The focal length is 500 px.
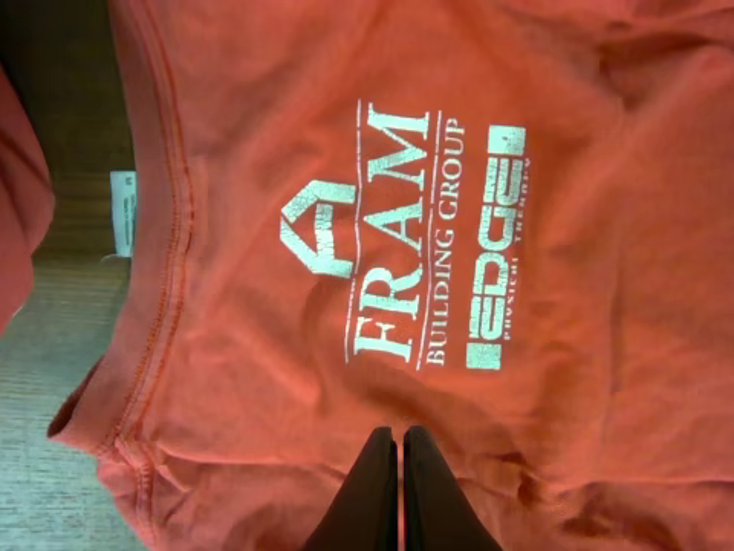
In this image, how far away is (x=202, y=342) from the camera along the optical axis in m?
0.20

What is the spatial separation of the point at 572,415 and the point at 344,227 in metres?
0.12

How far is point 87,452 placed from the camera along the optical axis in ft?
0.70

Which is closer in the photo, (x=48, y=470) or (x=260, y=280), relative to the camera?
(x=260, y=280)

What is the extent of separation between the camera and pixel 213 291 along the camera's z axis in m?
0.20

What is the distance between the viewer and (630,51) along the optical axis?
183 millimetres

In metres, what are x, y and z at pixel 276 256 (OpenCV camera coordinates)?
(-0.036, -0.008, 0.200)

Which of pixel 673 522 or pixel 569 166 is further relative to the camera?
pixel 673 522

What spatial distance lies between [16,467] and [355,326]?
6.32 inches

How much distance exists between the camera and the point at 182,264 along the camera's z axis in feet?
0.65

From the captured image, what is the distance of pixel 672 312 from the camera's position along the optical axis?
0.20 metres

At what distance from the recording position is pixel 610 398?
0.666ft

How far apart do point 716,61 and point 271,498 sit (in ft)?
0.84

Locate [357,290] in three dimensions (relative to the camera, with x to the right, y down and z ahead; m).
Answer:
(-0.004, 0.006, 0.199)

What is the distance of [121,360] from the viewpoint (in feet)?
0.68

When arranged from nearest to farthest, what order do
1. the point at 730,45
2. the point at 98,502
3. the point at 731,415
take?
the point at 730,45 → the point at 731,415 → the point at 98,502

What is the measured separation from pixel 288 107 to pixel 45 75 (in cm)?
9.1

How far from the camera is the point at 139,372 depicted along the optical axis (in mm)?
205

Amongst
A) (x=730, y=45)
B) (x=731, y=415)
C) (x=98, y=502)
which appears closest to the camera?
(x=730, y=45)

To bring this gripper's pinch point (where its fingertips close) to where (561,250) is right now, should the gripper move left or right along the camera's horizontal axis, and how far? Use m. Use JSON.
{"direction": "right", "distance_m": 0.073}

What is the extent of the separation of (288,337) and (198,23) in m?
0.12

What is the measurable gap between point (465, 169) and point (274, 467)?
147 mm

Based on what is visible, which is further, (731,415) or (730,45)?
(731,415)

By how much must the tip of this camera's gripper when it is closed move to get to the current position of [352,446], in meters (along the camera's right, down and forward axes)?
(-0.012, 0.038, 0.114)

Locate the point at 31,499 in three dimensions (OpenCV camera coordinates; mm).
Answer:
(-146, 98, 226)

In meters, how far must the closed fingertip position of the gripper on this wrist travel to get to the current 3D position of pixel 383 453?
0.02

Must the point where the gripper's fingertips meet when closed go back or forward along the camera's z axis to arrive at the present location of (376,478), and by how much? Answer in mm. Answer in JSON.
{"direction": "back", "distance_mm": 23}
